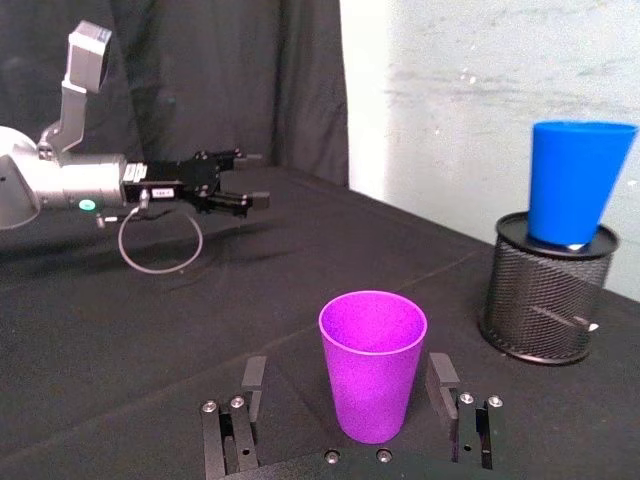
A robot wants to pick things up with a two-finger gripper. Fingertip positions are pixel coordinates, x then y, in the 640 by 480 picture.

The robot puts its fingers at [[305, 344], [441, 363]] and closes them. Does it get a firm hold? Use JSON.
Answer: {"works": true}

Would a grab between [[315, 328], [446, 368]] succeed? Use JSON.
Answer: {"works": true}

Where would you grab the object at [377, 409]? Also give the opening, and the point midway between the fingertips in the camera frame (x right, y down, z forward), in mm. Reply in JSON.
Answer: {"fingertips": [[302, 352], [440, 361]], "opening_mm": 85, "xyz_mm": [31, 72, 242]}

